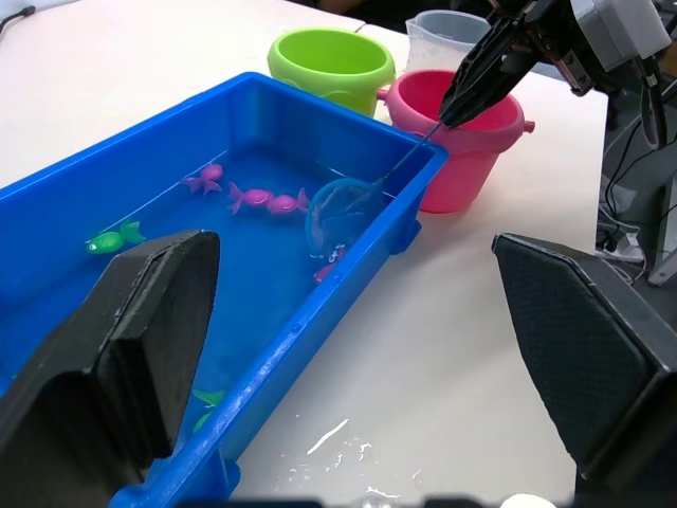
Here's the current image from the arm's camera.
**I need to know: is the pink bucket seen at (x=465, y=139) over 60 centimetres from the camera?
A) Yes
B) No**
B) No

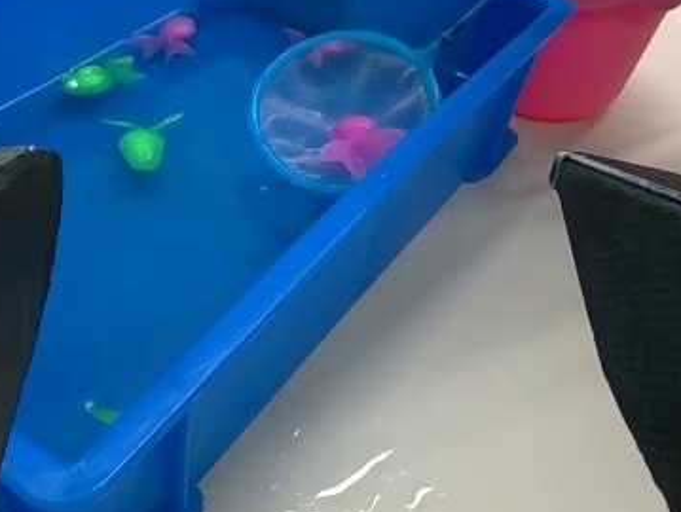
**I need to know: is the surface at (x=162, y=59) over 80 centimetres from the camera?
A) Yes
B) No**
B) No

